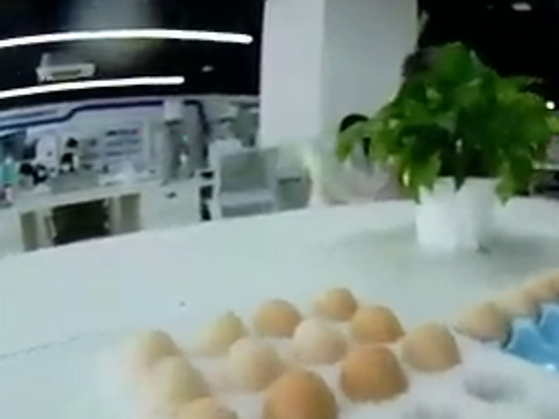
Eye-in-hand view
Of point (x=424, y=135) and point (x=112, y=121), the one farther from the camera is point (x=112, y=121).
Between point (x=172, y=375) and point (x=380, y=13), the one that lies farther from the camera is point (x=380, y=13).
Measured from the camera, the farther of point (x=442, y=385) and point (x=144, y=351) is point (x=144, y=351).
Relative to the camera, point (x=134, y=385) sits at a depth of 23.7 cm.
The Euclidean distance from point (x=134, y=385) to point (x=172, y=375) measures 3.6 cm.
